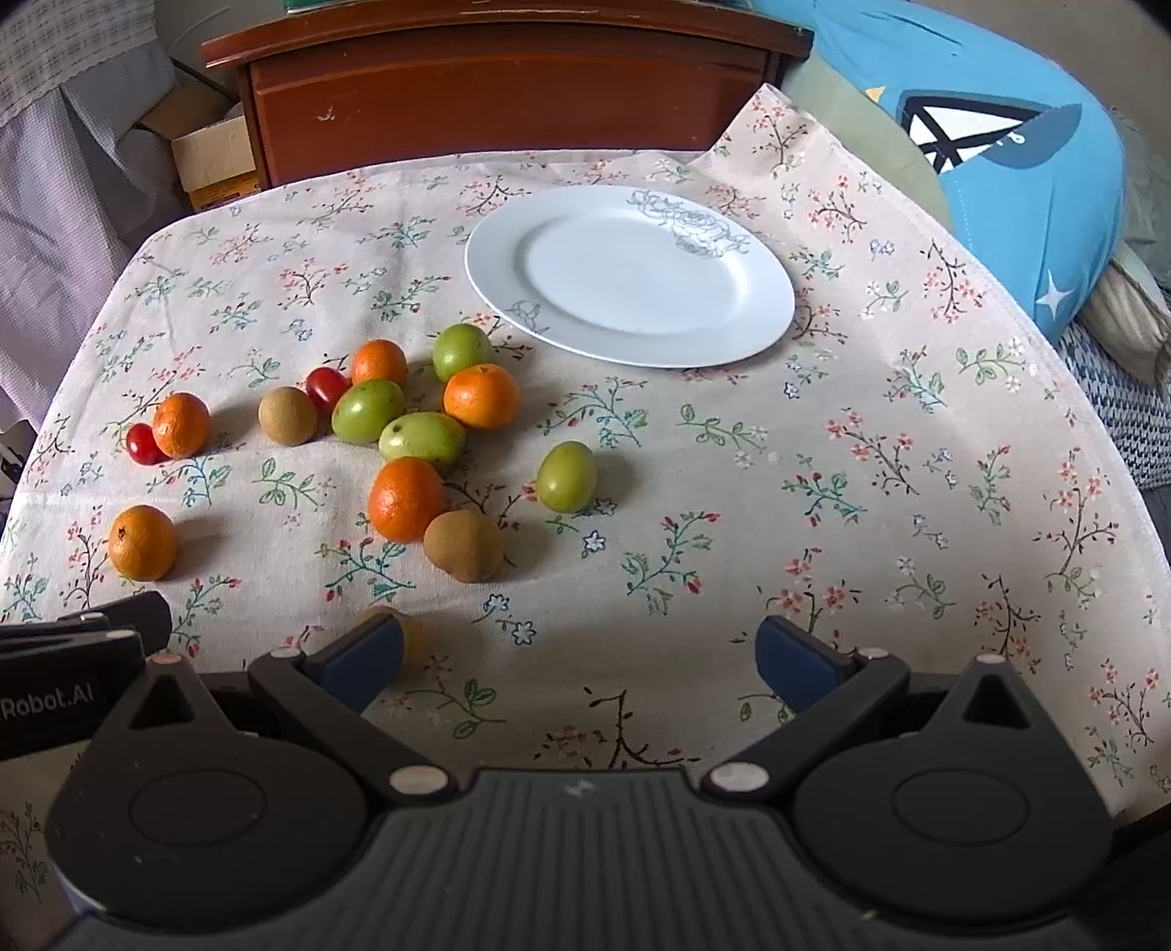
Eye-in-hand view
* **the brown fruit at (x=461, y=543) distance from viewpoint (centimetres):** 18.8
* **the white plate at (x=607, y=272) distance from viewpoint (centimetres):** 32.0
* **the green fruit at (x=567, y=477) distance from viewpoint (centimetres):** 21.2
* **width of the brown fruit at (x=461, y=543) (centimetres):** 3.0
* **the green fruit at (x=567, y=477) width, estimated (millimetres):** 23
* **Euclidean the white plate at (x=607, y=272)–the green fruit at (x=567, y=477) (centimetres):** 17.1
